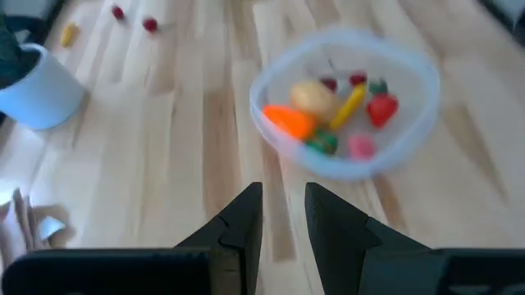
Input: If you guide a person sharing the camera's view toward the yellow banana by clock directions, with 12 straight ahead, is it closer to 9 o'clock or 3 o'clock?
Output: 3 o'clock
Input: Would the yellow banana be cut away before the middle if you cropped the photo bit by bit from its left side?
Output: no
